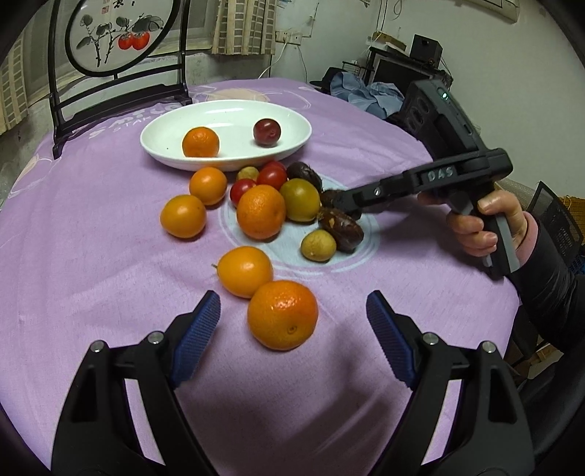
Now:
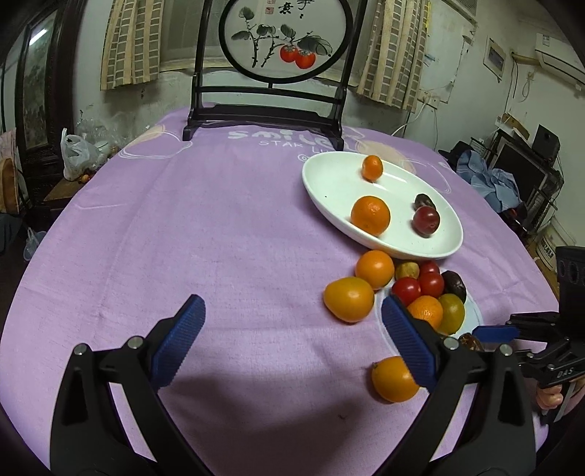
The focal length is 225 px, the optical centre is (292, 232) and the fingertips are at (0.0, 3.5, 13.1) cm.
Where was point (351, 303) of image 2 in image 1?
[181, 217]
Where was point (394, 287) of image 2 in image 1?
[230, 194]
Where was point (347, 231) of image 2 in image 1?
[185, 166]
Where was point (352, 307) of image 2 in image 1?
[184, 221]
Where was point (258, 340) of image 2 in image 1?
[118, 281]
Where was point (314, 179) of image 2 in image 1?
[154, 138]
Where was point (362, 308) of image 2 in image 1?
[194, 219]
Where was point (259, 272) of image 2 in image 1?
[112, 230]
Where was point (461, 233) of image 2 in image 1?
[309, 131]
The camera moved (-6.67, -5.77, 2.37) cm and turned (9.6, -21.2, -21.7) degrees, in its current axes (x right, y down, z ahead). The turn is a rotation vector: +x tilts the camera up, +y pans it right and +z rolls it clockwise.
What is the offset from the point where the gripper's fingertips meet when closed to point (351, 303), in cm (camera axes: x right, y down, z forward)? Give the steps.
Match in image 1: (181, 217)
Lens distortion: too large to triangulate
Estimated depth: about 16.1 cm
Right of the camera: about 4.5 cm
Down from the camera: about 5.4 cm
Offset = (right, down, depth) - fingertips = (4.5, 5.4, 16.1) - (0.0, 3.5, 13.1) = (4.5, 1.9, 3.0) cm
Between the fingers? no
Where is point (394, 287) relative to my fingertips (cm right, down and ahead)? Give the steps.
Match in image 1: (230, 194)
Lens distortion: too large to triangulate
Estimated depth: about 19.2 cm
Right of the camera: about 9.6 cm
Down from the camera: about 5.2 cm
Offset = (right, down, depth) - fingertips = (9.6, 5.2, 19.2) - (0.0, 3.5, 13.1) = (9.6, 1.7, 6.1) cm
Between the fingers? no
